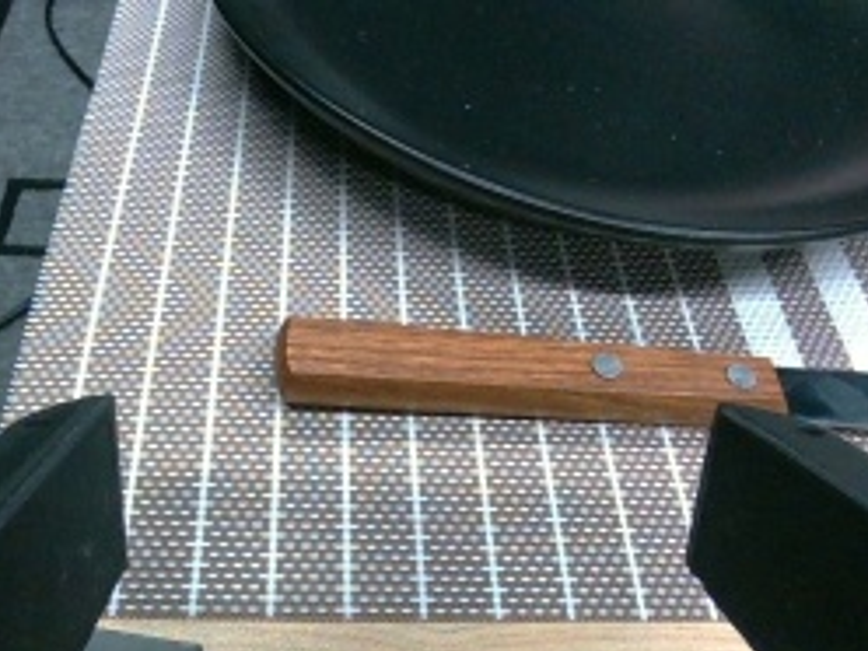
Q: Which border of the frame, left or right, lies nearest the plate near (666, 120)?
A: Right
Q: Which side border of the image, right or left, has more space between it and the plate near (666, 120)?
A: Left
